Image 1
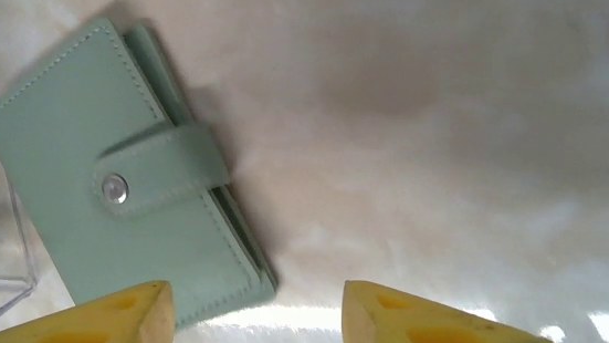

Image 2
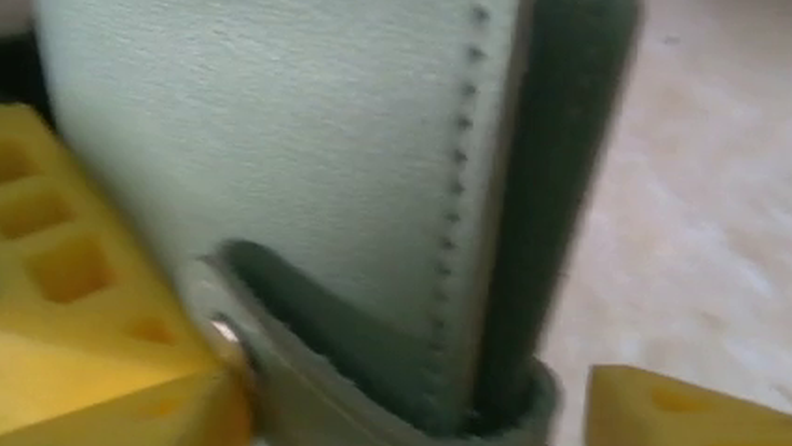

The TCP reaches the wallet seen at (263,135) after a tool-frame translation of 1.7 cm left, 3.7 cm up and 0.3 cm forward.
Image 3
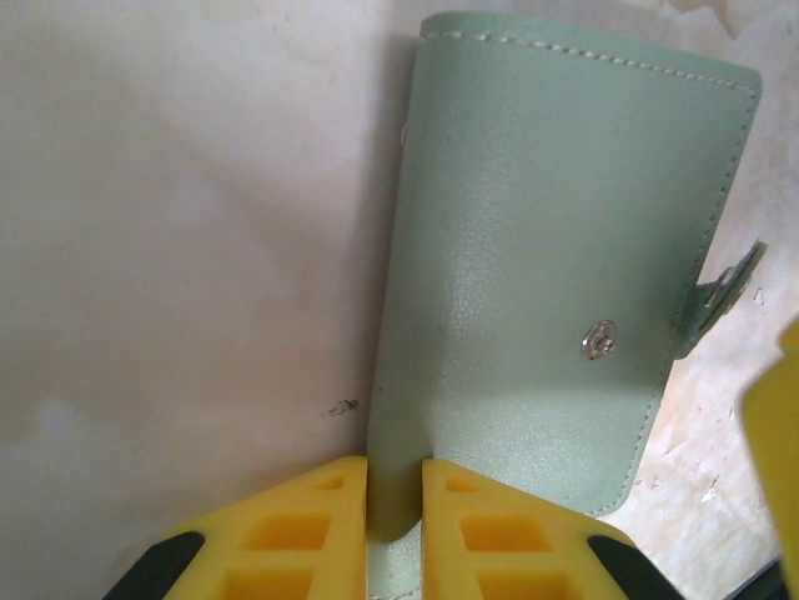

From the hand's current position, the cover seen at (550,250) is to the right.
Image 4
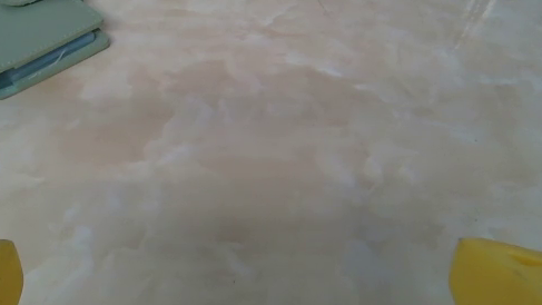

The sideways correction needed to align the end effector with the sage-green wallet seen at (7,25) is 12.9 cm left.
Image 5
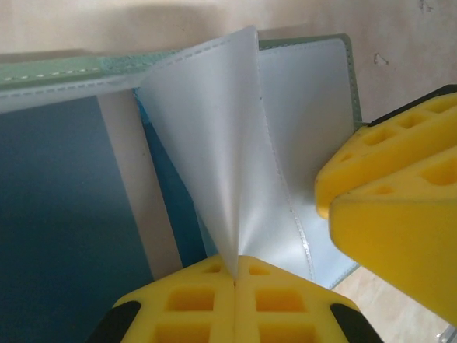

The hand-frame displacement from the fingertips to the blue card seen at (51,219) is 4.4 cm left, 2.7 cm up and 1.0 cm back.
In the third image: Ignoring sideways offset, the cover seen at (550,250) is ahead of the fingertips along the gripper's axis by 1.2 cm.
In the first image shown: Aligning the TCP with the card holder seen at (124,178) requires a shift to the left.
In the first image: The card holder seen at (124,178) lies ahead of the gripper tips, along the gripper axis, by 5.4 cm.
